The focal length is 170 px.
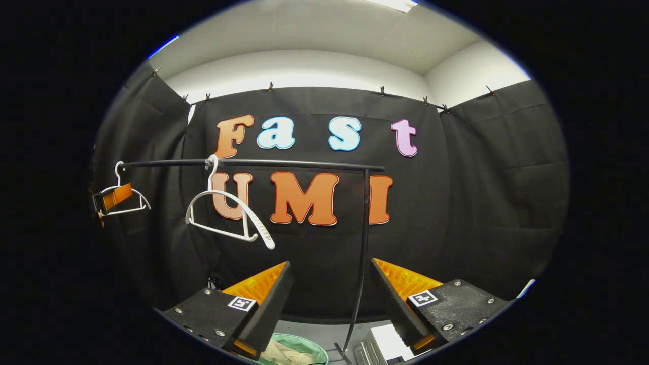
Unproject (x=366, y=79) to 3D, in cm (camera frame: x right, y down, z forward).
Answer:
(36.7, -110.5, 114.7)

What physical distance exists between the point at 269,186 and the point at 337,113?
703 mm

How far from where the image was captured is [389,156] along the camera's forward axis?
962mm

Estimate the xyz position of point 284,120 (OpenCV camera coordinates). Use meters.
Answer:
(-0.287, -0.510, 0.996)

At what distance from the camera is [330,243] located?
3.009 ft

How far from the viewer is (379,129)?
38.65 inches

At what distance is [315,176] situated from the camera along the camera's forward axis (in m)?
0.94

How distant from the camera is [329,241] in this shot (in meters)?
0.92

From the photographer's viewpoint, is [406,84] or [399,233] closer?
[399,233]

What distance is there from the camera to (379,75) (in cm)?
117.2

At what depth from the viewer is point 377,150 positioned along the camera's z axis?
3.162ft

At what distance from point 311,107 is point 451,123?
1176 mm

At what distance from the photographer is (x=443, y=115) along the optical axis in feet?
3.41

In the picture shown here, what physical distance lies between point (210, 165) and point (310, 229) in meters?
0.71

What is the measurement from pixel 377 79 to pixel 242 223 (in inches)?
69.42

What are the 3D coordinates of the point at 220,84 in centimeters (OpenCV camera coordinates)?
(-103.6, -113.1, 101.2)

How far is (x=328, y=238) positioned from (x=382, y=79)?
1611mm

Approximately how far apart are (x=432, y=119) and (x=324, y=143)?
923 millimetres

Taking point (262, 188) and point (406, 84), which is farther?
point (406, 84)

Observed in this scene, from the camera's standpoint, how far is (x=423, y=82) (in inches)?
48.29
